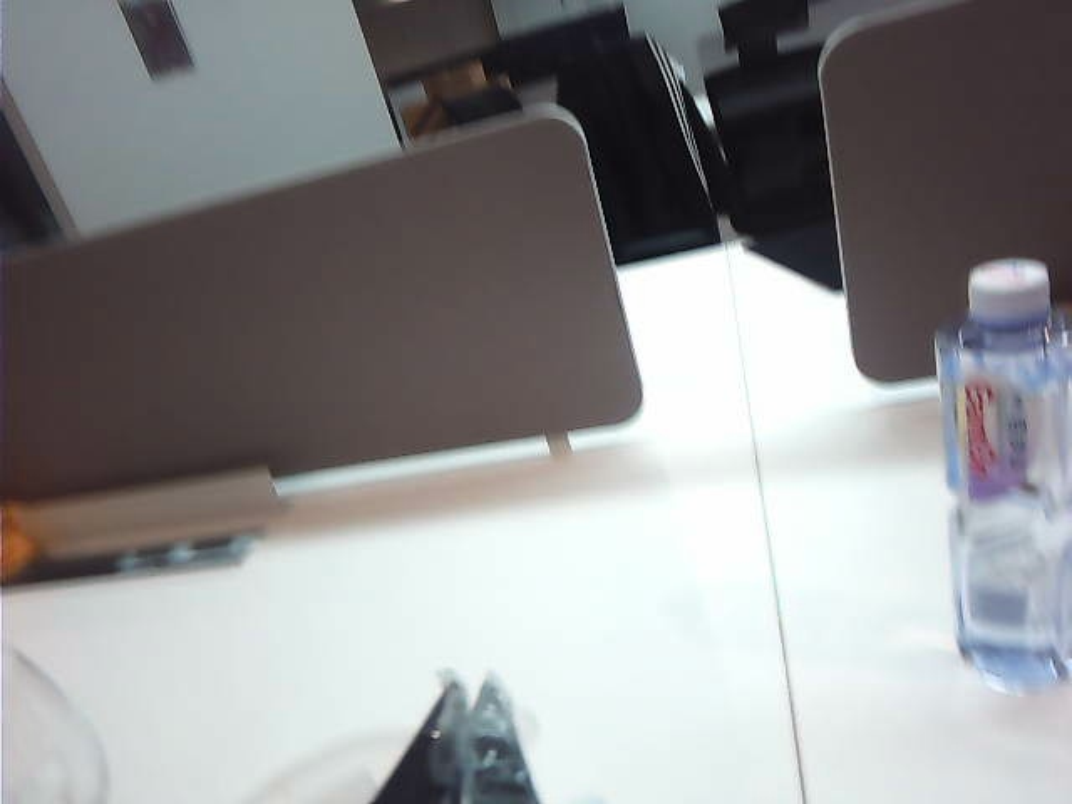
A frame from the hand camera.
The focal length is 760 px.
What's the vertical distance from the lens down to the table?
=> It's 0.365 m up.
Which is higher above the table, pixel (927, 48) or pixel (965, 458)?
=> It's pixel (927, 48).
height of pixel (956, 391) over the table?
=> Its height is 0.179 m.
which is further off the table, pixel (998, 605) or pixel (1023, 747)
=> It's pixel (998, 605).
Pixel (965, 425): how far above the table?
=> It's 0.162 m up.
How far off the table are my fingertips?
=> The tips are 0.298 m up.
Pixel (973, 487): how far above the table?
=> It's 0.126 m up.
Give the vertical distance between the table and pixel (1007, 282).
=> Its height is 0.228 m.
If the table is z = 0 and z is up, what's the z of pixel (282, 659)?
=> It's 0.000 m up.
